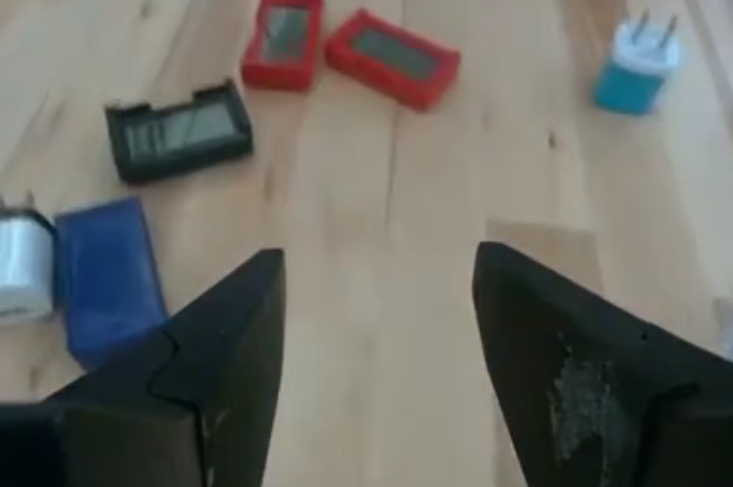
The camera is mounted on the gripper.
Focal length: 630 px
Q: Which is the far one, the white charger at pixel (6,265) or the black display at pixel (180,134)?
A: I think the black display.
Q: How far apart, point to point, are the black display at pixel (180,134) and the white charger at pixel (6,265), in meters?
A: I'd say 0.093m.
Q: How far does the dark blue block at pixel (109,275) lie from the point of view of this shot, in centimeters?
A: Looks like 23.5cm.
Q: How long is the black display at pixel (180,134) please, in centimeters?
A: 6.2cm or so.
